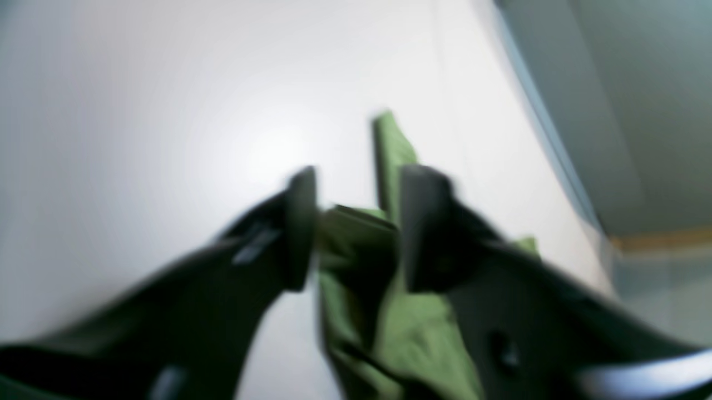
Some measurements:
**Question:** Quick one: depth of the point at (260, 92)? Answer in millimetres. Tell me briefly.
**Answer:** The point at (260, 92) has a depth from the camera of 227 millimetres.

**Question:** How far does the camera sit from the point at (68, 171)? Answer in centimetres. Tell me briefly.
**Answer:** From where the picture was taken, the point at (68, 171) is about 14.8 centimetres away.

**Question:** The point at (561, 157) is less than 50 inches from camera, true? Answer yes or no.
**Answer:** yes

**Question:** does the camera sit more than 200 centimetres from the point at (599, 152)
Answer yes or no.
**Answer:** no

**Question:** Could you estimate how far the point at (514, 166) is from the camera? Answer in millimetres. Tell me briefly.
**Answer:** The distance between the lens and the point at (514, 166) is 474 millimetres.

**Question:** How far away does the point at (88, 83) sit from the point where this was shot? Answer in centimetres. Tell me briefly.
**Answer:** Seen from the camera, the point at (88, 83) lies at a depth of 16.3 centimetres.

